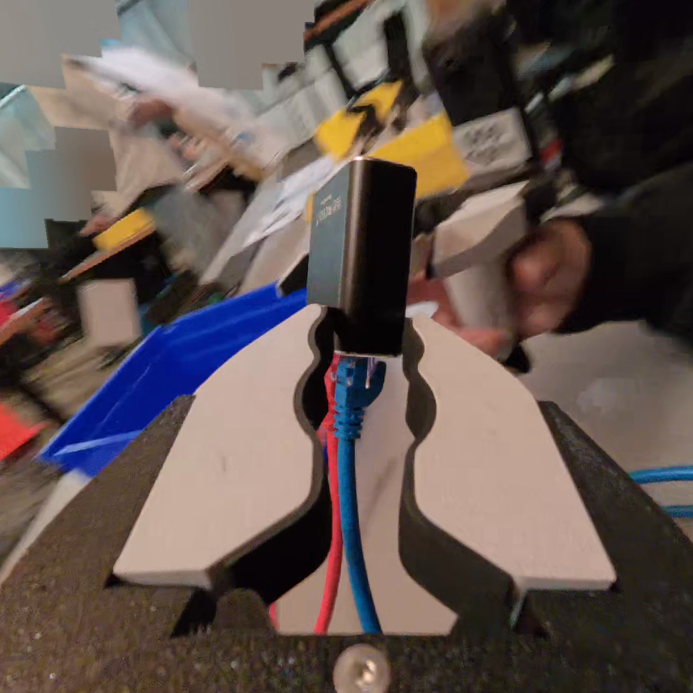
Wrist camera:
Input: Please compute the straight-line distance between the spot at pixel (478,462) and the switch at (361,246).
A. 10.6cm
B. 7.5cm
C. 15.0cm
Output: B
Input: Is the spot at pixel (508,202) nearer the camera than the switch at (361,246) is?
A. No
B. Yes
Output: A
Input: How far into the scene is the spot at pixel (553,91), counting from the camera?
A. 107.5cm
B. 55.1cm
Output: A
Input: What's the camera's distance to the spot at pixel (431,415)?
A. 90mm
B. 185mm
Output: A
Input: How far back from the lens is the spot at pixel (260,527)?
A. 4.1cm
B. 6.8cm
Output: B
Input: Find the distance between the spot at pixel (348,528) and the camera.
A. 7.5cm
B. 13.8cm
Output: B
